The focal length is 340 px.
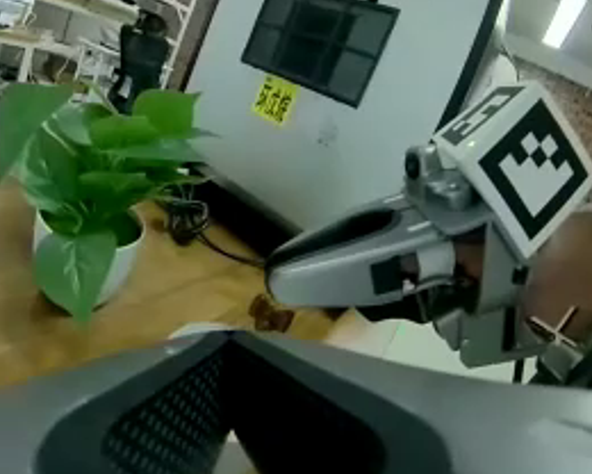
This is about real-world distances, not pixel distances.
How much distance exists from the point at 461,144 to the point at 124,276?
0.917 ft

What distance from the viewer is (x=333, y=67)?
1.368 ft

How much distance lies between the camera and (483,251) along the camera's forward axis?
0.179 metres

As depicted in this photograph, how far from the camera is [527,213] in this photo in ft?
0.556

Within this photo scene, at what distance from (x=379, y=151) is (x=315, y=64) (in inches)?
5.69

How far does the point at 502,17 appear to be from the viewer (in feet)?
1.112

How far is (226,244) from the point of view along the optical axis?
51.9cm

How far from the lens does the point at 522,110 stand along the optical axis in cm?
16.4

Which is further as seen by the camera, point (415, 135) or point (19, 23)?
point (19, 23)

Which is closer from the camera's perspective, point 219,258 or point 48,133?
point 48,133

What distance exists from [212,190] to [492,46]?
1.571ft

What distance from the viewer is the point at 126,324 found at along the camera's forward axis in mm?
296

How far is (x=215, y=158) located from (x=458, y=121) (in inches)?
15.35

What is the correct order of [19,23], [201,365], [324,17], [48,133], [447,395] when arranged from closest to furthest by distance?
[447,395]
[201,365]
[48,133]
[324,17]
[19,23]

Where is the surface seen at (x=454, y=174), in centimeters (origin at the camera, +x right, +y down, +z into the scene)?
(9.6, -3.5, 20.4)

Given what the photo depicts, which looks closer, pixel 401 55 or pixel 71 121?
pixel 71 121

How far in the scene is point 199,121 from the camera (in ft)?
1.729

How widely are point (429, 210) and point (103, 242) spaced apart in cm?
21.3

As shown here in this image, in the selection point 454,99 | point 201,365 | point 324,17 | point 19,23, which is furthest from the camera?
point 19,23

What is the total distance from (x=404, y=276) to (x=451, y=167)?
2.89 inches

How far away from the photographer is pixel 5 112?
0.397 ft

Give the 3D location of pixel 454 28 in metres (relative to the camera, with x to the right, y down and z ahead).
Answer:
(0.192, -0.228, 0.347)

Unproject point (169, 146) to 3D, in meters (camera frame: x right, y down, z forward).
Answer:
(-0.092, -0.065, 0.234)
